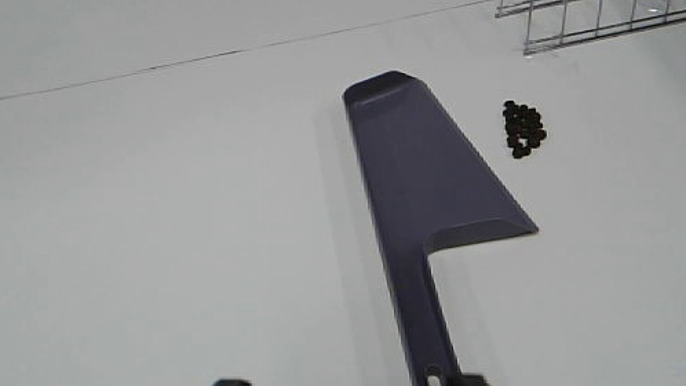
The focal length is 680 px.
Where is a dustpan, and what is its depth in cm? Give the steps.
Pixel: (429, 195)
Edges: (380, 254), (529, 219)
Size in pixels = √((529 − 380)² + (254 − 219)²) = 153 px
True size ≈ 11.3 cm
Depth = focal length × true size ÷ size in pixels = 680 × 11.3 ÷ 153 = 50.2 cm
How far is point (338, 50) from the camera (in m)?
0.684
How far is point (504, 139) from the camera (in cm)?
56.7
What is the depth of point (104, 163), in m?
0.591
